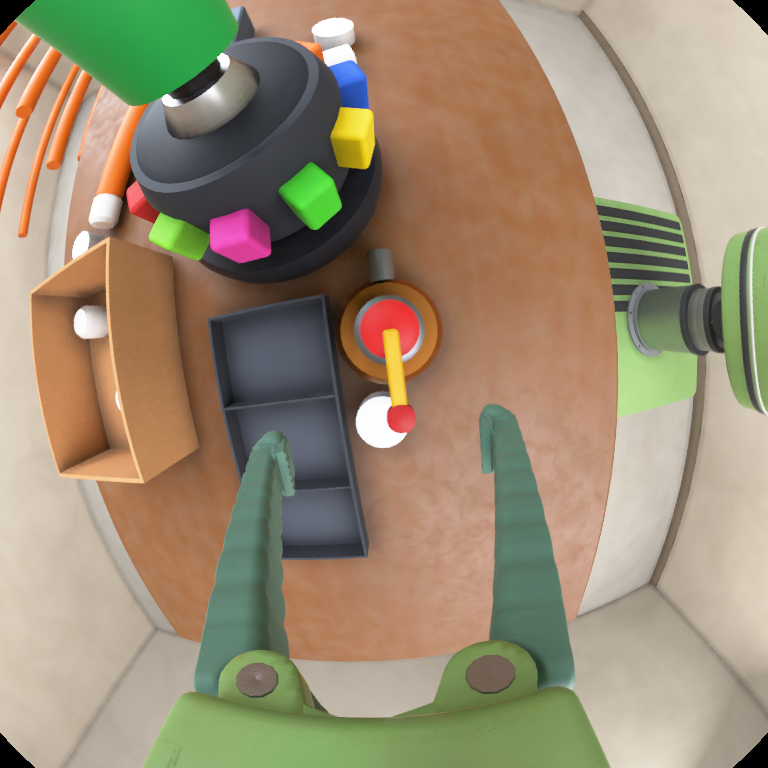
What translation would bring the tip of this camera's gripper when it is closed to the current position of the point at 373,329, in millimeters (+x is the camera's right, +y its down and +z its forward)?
(-9, -91, 34)

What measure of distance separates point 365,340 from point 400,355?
3.3 cm

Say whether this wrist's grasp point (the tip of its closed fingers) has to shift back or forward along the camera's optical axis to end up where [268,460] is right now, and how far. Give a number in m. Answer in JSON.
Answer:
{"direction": "back", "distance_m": 0.048}

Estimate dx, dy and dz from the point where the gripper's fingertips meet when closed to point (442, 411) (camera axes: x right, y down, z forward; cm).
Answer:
(7.2, -1.1, 15.3)

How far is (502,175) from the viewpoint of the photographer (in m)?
0.334

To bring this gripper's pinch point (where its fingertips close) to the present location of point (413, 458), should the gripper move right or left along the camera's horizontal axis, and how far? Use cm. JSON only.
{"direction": "right", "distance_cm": 3.7}

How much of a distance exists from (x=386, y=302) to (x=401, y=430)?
0.366 ft

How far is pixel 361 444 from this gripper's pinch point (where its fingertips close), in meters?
0.166

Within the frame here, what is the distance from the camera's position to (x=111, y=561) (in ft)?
4.394

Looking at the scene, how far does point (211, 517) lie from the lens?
411 mm

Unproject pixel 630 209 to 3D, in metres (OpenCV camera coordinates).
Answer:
(0.672, -0.475, 0.569)

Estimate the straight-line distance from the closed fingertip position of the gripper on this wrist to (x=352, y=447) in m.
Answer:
0.170

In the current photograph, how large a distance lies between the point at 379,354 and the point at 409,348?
0.087 feet

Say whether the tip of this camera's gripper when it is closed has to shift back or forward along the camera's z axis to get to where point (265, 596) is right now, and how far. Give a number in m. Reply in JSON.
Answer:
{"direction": "back", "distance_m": 0.157}

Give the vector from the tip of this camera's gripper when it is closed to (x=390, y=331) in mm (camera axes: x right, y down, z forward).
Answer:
(5, -89, 30)

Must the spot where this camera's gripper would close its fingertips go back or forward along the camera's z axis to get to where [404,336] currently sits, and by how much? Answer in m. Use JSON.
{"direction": "forward", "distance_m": 0.035}

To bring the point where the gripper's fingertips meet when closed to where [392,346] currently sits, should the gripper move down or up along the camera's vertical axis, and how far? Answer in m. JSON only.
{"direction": "up", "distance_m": 0.076}

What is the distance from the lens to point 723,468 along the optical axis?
0.921m

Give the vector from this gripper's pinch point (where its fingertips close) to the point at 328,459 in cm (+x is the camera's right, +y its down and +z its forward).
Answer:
(-7.2, 5.2, 15.9)

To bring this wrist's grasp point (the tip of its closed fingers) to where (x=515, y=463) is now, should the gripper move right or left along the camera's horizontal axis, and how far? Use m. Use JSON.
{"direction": "right", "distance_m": 0.061}
